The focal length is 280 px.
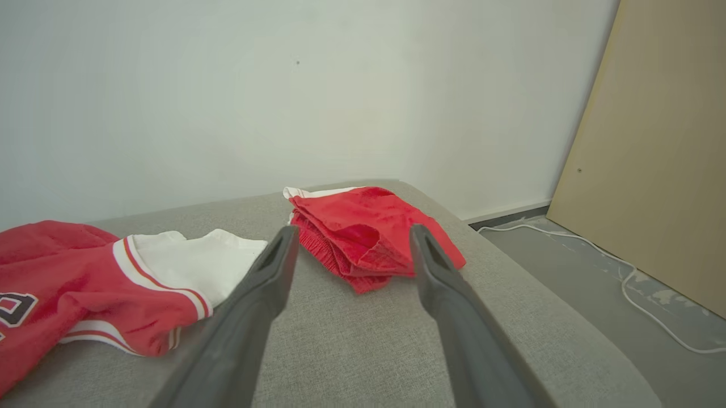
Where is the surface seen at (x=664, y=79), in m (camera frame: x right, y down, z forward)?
(0.774, -0.314, 0.663)

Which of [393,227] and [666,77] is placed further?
[666,77]

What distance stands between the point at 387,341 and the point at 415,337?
0.023m

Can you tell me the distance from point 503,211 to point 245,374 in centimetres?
103.6

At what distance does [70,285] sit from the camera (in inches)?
8.33

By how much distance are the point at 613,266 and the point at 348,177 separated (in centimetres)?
80.1

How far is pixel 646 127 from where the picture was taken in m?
0.712

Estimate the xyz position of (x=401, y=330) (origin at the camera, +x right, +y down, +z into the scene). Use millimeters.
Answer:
(33, 105, 226)

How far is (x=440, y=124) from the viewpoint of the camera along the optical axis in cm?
71.3

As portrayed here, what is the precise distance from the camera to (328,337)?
219 millimetres

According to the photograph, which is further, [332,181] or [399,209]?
[332,181]

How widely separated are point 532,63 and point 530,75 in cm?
2.9

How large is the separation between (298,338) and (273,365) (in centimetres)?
2.5

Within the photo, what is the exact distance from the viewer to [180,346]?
0.674ft

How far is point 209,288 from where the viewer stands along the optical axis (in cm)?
24.4

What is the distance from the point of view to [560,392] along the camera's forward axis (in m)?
0.190

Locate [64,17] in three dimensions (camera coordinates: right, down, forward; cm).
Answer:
(-46.0, -28.7, 39.7)

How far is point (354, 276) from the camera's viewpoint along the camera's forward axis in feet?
0.804

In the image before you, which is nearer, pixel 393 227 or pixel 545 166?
pixel 393 227

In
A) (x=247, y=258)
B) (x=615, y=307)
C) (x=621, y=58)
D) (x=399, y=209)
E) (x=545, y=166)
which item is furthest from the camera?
(x=545, y=166)

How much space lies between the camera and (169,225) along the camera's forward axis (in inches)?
14.19

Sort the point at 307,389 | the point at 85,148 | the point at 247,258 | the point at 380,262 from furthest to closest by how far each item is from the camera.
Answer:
1. the point at 85,148
2. the point at 247,258
3. the point at 380,262
4. the point at 307,389

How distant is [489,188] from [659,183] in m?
0.422
